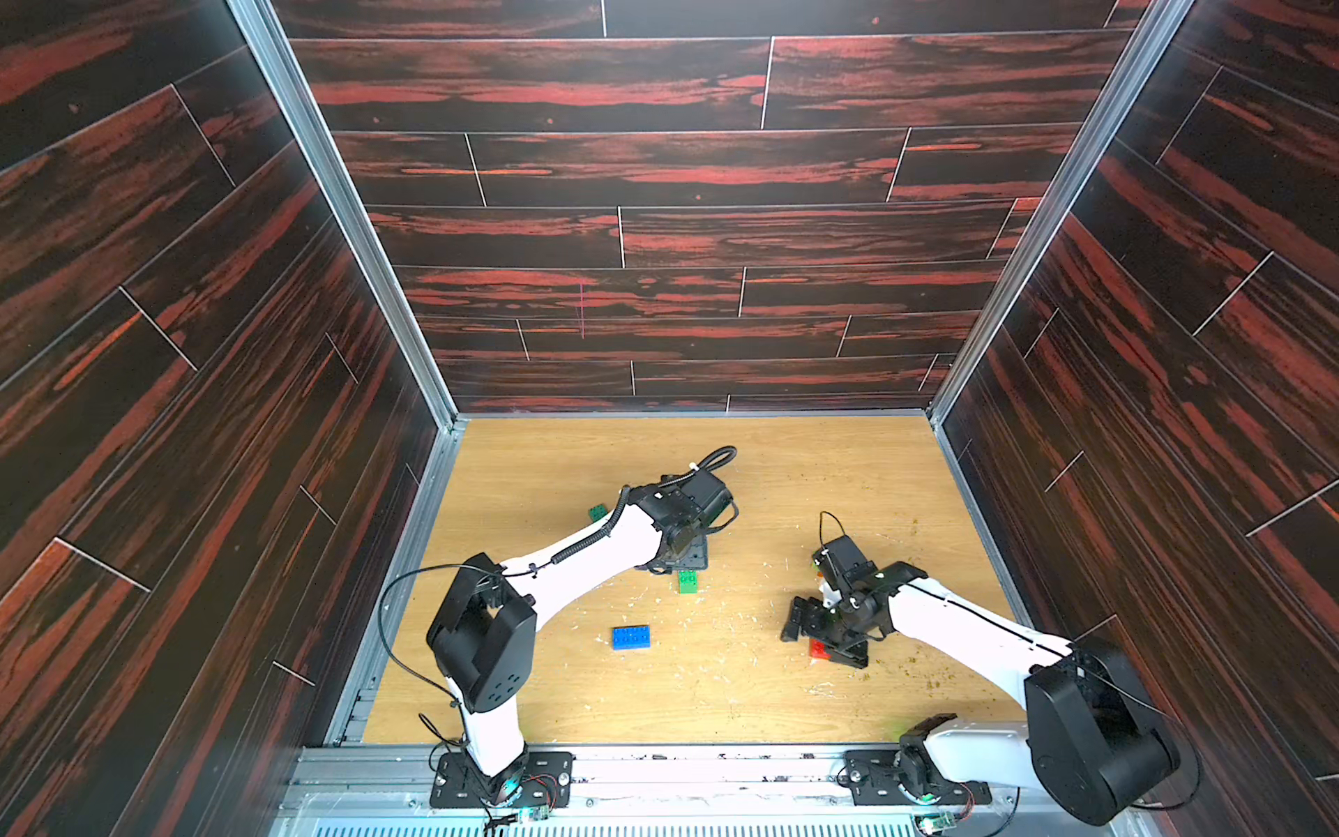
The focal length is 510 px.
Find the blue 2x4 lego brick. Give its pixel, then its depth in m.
(634, 637), 0.869 m
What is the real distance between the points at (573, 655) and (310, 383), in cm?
60.7
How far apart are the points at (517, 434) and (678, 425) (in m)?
0.379
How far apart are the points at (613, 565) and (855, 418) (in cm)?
86.3
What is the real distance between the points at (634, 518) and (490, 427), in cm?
75.3
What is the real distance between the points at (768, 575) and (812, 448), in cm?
34.4
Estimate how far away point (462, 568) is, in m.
0.480
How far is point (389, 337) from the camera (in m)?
1.029
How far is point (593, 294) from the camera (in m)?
0.985
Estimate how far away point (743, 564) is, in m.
0.977
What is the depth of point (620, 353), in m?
1.105
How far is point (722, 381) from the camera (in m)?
1.169
